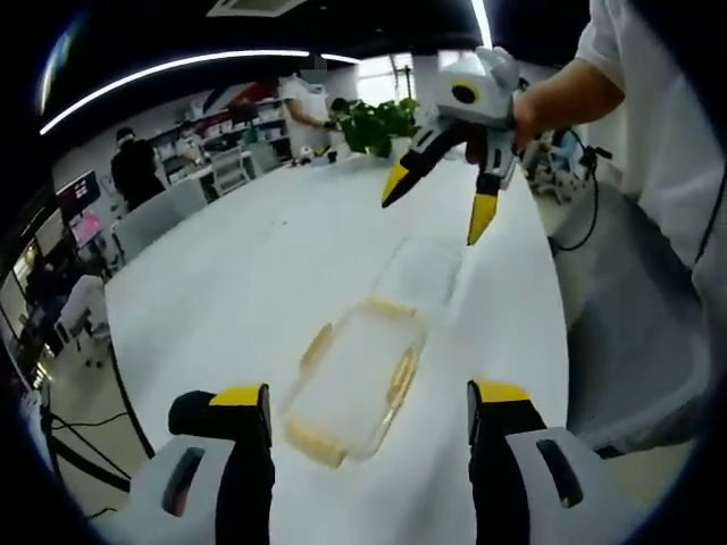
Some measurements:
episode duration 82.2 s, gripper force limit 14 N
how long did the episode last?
The episode lasted 82.2 s.

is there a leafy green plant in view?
Yes, there is.

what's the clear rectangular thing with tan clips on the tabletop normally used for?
It looks like a container lid, normally used to close a storage box and keep its contents sealed.

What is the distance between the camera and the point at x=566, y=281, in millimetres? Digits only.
344

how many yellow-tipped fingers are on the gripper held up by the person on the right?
Two

